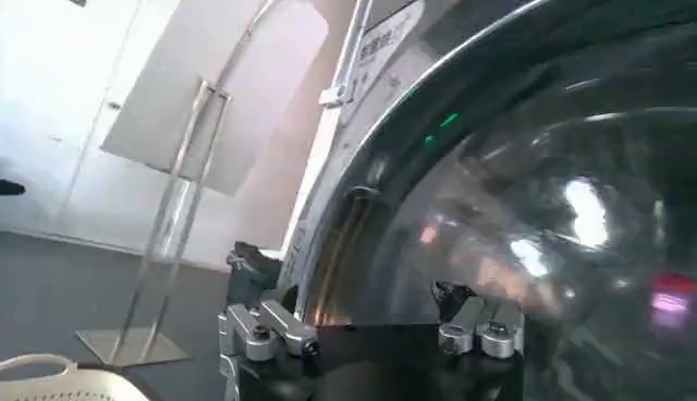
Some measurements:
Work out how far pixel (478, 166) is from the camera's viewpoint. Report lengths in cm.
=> About 25.7 centimeters.
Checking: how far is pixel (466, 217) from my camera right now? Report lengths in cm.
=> About 26.9 centimeters.
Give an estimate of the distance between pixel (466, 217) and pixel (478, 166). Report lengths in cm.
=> About 4.0 centimeters.
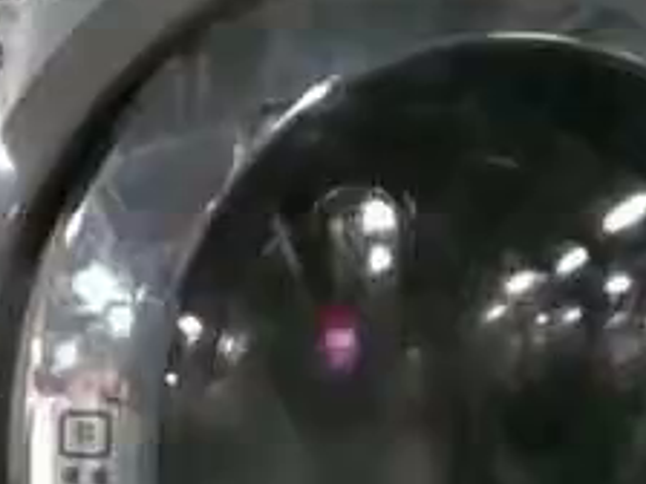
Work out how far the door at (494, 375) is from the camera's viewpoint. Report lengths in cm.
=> About 55.8 centimeters.
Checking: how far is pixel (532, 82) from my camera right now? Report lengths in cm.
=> About 54.6 centimeters.
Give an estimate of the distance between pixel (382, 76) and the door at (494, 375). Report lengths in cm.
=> About 17.8 centimeters.
